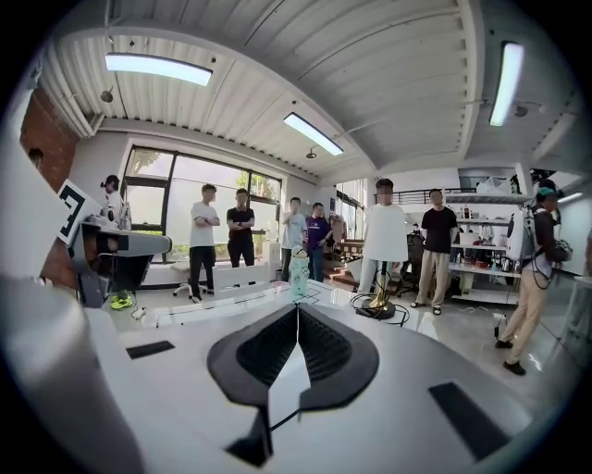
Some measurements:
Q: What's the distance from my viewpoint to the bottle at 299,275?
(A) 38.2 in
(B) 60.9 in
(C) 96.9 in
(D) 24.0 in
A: (D)
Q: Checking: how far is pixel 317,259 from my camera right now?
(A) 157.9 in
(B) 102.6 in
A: (B)
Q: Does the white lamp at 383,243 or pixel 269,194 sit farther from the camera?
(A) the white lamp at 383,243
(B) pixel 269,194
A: (B)
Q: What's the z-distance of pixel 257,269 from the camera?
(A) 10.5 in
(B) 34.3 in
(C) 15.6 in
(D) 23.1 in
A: (B)
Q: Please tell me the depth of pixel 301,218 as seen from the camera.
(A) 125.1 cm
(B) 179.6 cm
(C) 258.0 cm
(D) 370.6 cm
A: (C)
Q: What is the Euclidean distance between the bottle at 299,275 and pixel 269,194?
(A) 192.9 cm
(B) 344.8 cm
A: (B)
